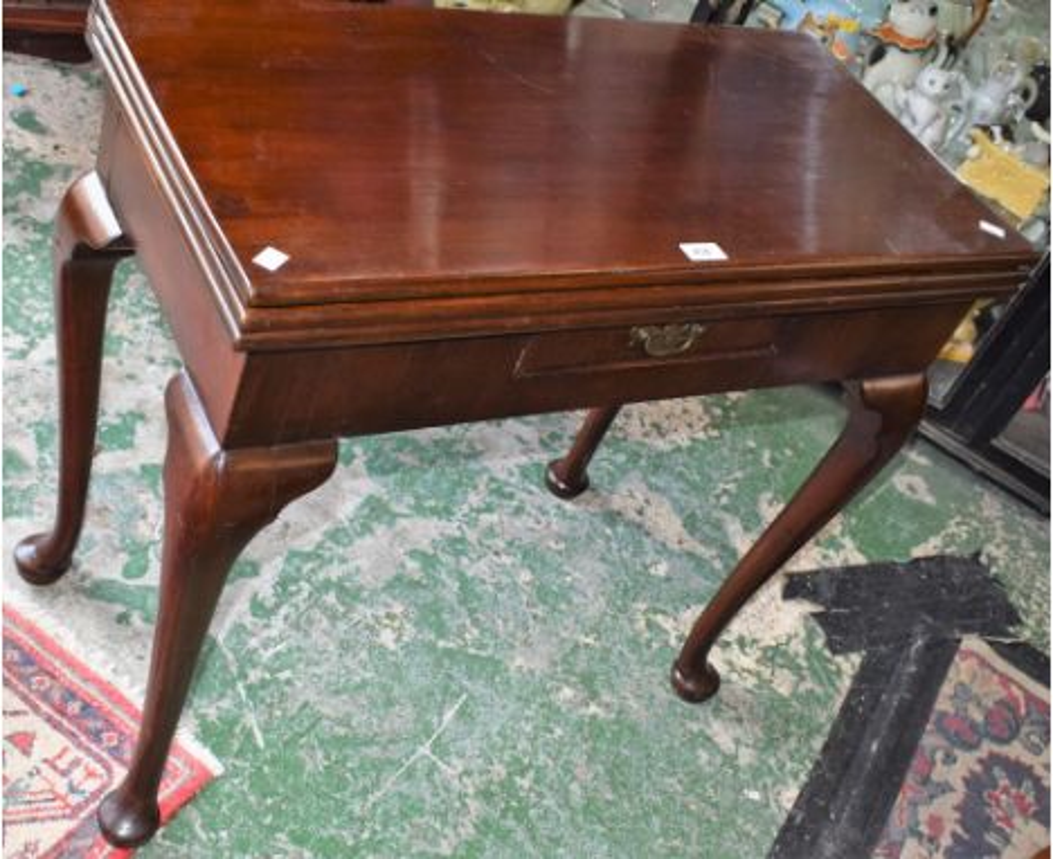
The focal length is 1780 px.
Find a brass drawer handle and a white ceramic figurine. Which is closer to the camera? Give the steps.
Brass drawer handle: pixel (667, 338), depth ≈ 185.6 cm
White ceramic figurine: pixel (932, 106), depth ≈ 313.1 cm
Compare the depths: 185.6 < 313.1
Closer to the camera: brass drawer handle
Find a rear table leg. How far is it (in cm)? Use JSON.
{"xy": [77, 363], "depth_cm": 206.0}
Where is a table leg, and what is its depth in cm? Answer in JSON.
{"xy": [199, 576], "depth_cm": 176.8}
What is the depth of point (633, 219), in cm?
183.0
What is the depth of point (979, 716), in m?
2.737
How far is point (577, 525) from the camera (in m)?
2.762
